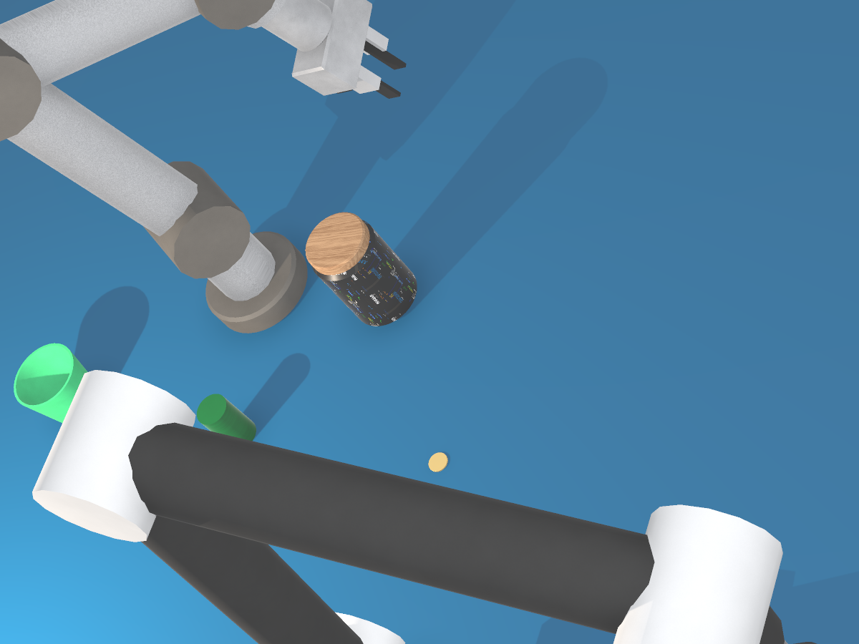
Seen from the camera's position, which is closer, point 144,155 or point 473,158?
point 144,155

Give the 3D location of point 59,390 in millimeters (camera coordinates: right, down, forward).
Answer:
(-453, 84, 2149)

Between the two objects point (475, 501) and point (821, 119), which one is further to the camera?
point (821, 119)

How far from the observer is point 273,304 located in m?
2.041

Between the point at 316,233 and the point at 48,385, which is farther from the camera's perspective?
the point at 48,385

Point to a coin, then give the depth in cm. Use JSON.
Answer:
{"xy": [438, 461], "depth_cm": 186.1}

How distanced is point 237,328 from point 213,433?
2.965 feet

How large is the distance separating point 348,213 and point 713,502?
1.706ft

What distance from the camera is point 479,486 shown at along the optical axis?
182.4cm

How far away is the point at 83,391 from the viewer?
119.2 cm

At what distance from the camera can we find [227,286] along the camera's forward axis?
80.20 inches

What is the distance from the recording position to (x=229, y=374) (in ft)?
6.765

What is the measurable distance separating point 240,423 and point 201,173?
28.6 centimetres

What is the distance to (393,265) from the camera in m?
1.943

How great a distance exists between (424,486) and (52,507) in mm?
266

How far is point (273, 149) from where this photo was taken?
2220 mm

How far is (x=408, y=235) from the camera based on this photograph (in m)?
2.044

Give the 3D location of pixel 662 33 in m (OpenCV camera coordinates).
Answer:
(0.268, -0.331, 2.021)

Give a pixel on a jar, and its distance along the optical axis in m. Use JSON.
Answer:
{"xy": [361, 269], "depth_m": 1.903}
